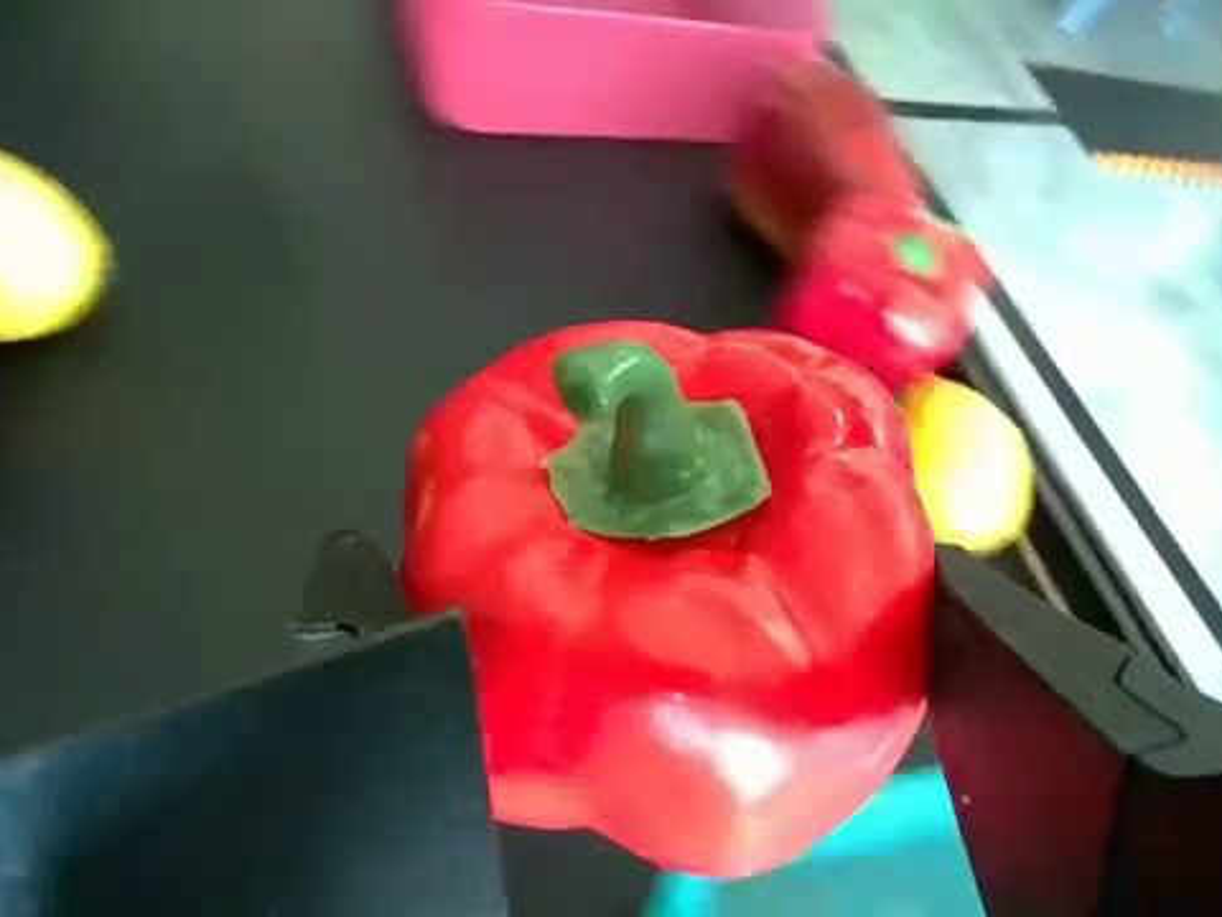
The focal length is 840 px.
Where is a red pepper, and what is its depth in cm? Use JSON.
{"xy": [670, 543], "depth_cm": 9.7}
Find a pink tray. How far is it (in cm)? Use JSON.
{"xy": [574, 67], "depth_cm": 35.5}
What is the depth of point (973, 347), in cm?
37.4
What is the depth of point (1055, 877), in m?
0.069
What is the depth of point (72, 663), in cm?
21.2
